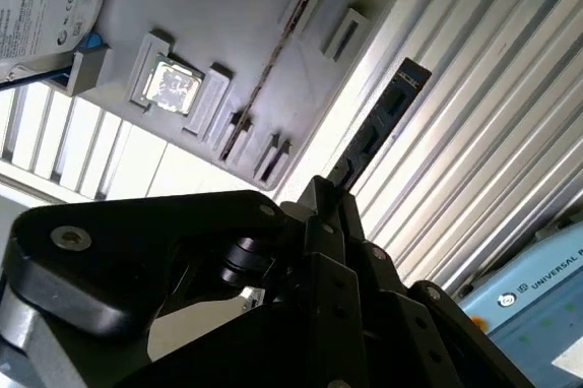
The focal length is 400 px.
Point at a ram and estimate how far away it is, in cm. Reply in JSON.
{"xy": [381, 127], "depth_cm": 14.0}
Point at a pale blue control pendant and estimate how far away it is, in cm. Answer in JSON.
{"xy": [579, 312], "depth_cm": 38.9}
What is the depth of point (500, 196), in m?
0.364
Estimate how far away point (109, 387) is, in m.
0.062
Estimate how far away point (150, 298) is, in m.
0.070
